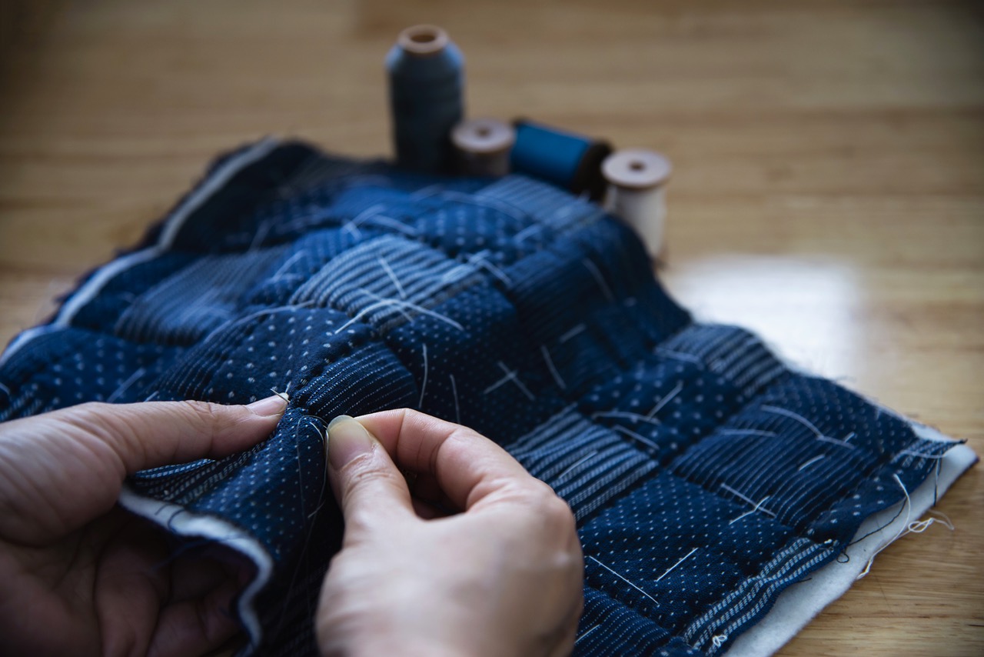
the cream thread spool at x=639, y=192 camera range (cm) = 62.1
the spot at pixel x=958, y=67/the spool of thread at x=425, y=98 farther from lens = spot at pixel x=958, y=67
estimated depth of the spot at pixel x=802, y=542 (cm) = 50.2
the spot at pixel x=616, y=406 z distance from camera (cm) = 55.1
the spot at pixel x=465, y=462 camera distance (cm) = 45.7
